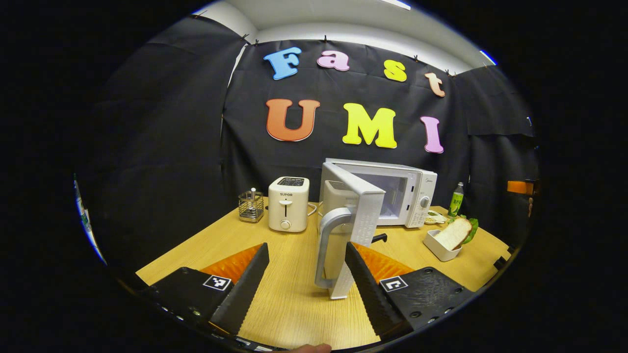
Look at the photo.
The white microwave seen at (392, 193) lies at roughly 56 centimetres from the camera.
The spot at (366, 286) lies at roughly 8 centimetres from the camera.
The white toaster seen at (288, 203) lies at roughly 44 centimetres from the camera.
